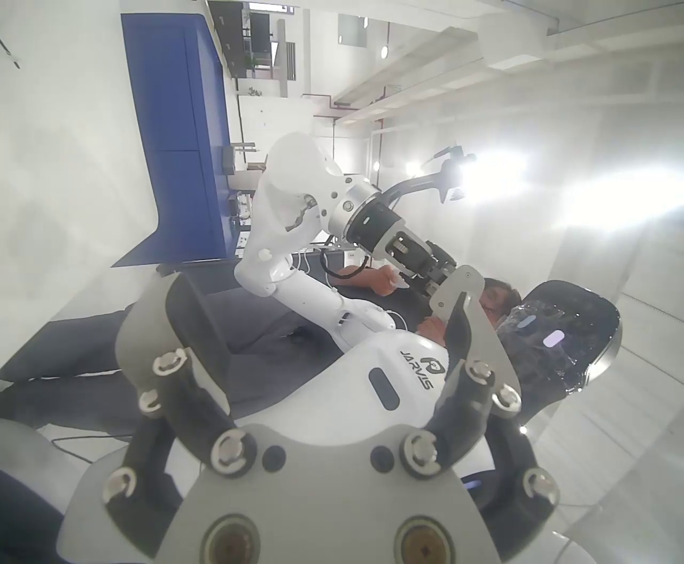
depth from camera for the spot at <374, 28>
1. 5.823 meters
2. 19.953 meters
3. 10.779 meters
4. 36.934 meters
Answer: 1
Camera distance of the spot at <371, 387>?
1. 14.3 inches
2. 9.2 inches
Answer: 1
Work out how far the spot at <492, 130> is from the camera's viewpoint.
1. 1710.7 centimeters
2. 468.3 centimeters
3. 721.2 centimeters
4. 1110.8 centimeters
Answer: 2
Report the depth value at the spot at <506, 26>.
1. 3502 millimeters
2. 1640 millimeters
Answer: 1
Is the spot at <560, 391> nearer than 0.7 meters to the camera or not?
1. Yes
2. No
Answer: 1
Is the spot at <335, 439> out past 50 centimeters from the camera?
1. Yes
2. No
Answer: 2
